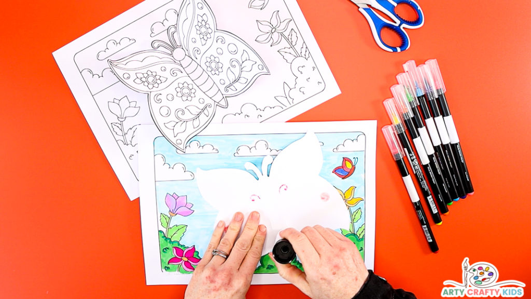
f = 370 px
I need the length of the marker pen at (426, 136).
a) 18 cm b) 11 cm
a) 18 cm

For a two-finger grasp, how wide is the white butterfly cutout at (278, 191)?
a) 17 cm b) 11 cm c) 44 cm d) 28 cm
a) 17 cm

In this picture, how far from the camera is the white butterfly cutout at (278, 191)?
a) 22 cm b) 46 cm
b) 46 cm

